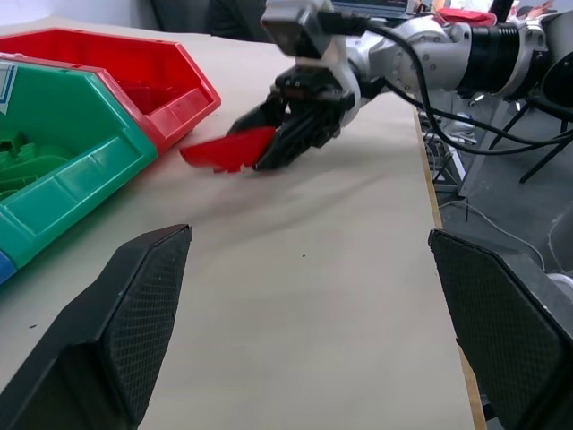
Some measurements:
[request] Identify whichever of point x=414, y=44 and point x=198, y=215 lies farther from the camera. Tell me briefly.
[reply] Point x=414, y=44 is the more distant one.
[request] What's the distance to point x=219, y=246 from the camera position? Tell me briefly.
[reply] About 216mm from the camera.
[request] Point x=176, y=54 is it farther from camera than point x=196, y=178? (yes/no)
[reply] yes
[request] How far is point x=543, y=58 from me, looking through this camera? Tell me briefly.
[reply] Point x=543, y=58 sits about 289mm away.
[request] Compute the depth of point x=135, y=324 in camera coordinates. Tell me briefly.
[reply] The depth is 65mm.
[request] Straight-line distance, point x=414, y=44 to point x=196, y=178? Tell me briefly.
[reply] Roughly 215mm.
